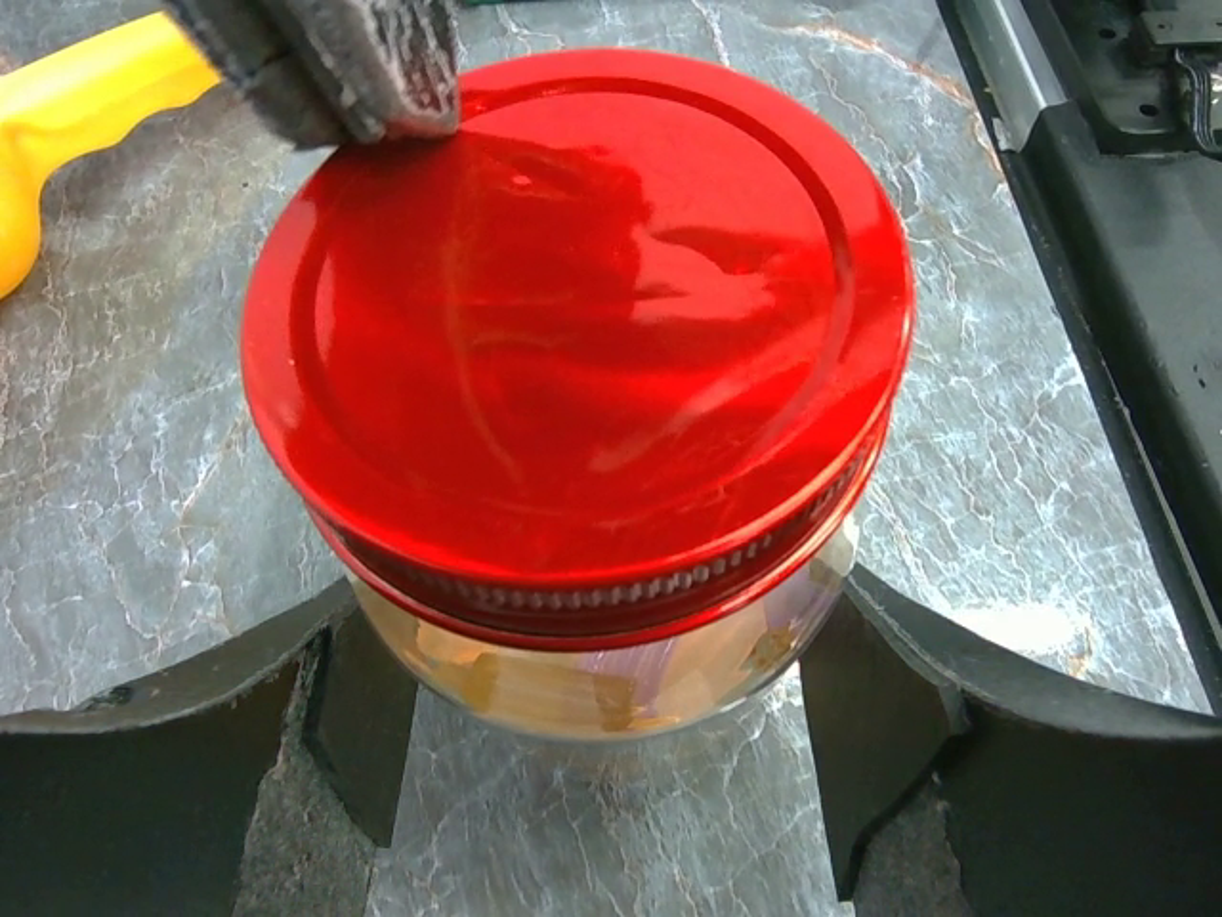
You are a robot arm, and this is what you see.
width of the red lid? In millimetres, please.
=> Around 60 millimetres
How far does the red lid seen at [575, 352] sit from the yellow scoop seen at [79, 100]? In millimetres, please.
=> Around 254 millimetres
